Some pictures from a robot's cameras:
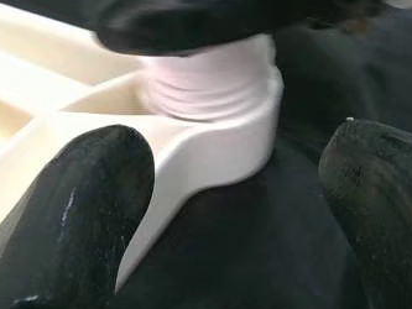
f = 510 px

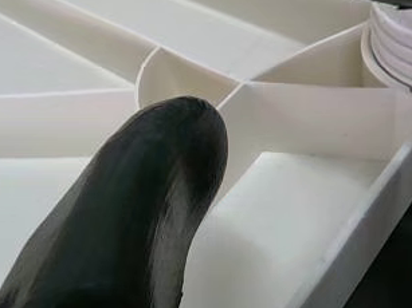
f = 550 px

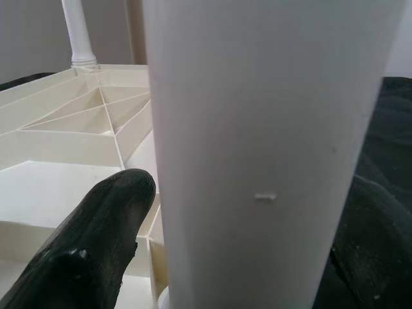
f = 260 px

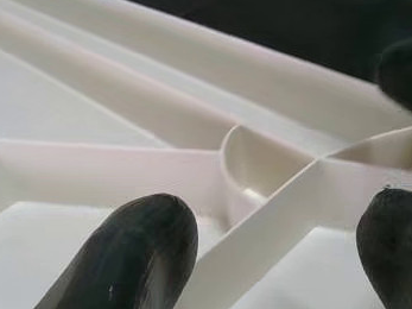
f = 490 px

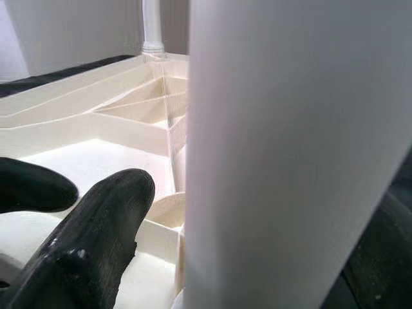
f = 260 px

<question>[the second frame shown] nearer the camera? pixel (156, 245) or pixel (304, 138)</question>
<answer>Pixel (156, 245).</answer>
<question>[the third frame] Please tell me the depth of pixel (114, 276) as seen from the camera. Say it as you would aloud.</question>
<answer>Seven centimetres.</answer>
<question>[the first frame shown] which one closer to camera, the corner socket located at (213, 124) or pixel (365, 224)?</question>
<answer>Pixel (365, 224).</answer>
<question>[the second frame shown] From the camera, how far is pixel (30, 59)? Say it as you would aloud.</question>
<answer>Twenty-three centimetres.</answer>
